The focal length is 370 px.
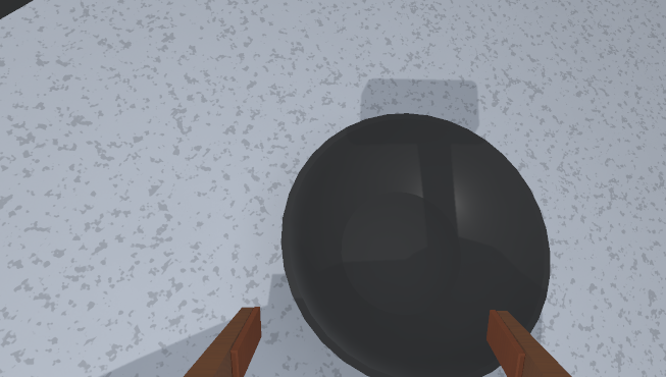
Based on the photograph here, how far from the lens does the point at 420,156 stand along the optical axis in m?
0.190

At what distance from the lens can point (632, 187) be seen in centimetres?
21.9

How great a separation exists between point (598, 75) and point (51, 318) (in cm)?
34.8

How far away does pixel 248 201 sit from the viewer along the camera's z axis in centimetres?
19.2

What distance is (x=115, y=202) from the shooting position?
18.5 cm

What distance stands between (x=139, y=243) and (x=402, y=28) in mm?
200

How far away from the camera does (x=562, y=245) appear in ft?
0.657

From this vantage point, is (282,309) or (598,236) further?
(598,236)

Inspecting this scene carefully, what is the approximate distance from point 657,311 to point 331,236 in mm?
194

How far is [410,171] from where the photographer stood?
0.195 metres

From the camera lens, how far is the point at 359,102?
0.721 ft

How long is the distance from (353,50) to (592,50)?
0.591 ft

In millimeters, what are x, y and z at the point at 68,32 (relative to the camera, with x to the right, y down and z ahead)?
(-140, -83, 216)

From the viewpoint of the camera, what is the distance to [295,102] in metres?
0.215

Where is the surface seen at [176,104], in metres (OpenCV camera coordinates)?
(-0.082, -0.044, 0.207)
